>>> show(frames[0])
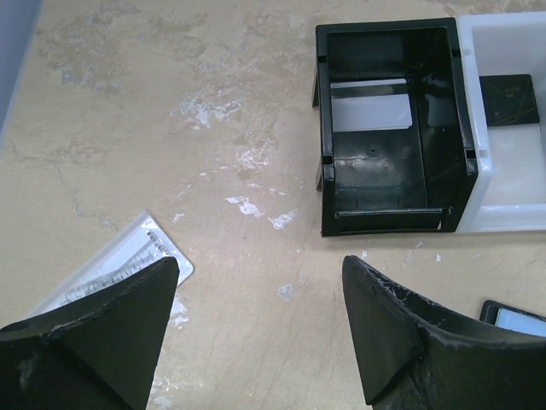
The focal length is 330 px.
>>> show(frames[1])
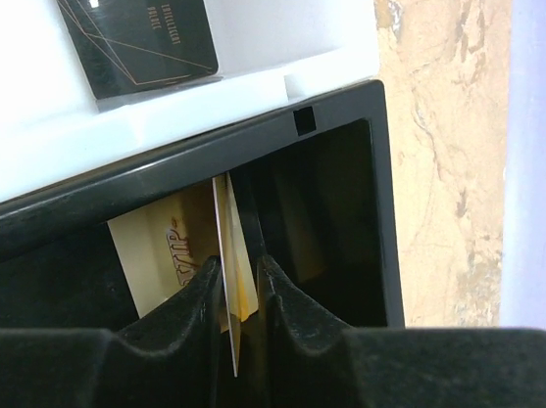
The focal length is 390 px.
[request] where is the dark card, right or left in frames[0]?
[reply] right
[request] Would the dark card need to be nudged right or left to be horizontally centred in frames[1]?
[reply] right
